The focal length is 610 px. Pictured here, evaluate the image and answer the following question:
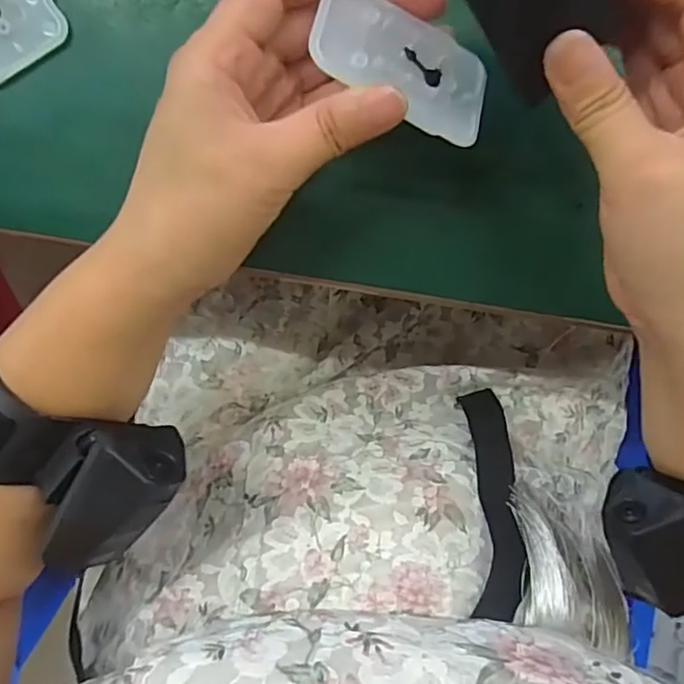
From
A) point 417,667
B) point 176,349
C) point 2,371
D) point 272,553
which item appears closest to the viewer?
point 417,667

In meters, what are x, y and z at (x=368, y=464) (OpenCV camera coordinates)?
(0.014, 0.064, 0.325)

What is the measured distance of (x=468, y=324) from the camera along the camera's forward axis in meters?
0.41

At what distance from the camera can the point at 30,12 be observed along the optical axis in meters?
0.24

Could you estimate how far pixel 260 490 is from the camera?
1.058 feet

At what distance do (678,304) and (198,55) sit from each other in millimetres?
179

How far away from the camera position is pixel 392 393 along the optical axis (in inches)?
14.40

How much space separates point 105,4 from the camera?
0.25 m

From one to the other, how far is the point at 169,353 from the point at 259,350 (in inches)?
2.31

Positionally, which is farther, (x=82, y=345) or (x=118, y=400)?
(x=118, y=400)

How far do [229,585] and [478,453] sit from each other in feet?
0.47

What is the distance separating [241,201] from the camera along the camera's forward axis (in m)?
0.20

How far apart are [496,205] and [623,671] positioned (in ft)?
0.63

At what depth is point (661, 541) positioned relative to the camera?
0.24m

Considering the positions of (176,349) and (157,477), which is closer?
(157,477)

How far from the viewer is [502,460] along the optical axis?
33.4 cm

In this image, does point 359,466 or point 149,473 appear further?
point 359,466

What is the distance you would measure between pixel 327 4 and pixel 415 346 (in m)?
0.25

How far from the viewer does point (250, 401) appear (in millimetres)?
391

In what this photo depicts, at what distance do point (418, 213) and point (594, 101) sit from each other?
9.1cm

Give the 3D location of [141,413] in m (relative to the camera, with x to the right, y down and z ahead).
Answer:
(-0.124, 0.044, 0.393)

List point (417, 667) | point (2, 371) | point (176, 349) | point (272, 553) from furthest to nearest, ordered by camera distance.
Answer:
point (176, 349) > point (272, 553) > point (2, 371) > point (417, 667)

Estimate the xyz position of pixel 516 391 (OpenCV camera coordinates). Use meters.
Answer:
(0.115, 0.032, 0.395)
